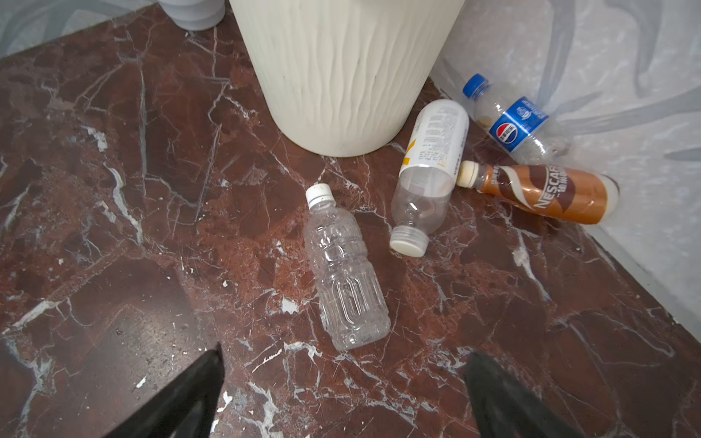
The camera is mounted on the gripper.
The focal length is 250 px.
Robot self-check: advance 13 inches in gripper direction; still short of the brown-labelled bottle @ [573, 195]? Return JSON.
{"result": false}

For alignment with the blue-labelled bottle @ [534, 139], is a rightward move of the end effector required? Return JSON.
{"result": true}

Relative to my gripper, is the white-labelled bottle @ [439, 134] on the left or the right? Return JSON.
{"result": "right"}

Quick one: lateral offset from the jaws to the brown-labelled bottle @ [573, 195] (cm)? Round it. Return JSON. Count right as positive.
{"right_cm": 27}

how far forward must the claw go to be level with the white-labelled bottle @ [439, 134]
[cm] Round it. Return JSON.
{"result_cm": 24}

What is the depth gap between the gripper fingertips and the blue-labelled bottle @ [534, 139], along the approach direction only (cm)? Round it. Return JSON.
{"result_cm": 27}

